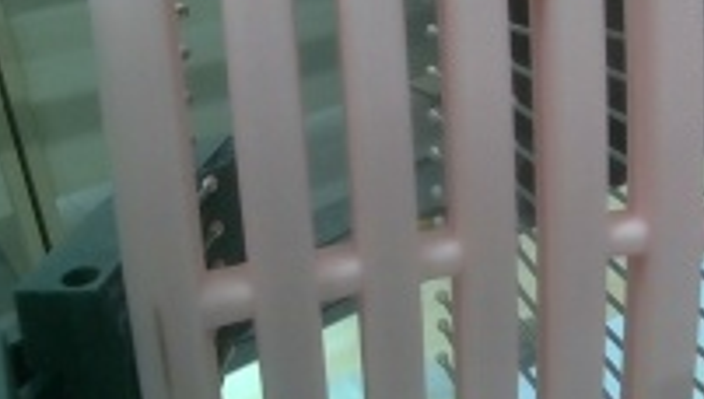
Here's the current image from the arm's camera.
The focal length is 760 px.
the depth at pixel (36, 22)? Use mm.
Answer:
~1212 mm.
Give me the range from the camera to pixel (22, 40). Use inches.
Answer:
~47.8 in.
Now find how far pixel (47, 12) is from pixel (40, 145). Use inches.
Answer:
~8.7 in.
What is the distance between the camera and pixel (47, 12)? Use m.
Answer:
~1.214 m.
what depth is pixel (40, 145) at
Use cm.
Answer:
~130.1 cm.
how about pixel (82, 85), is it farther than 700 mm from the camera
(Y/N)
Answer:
Y.
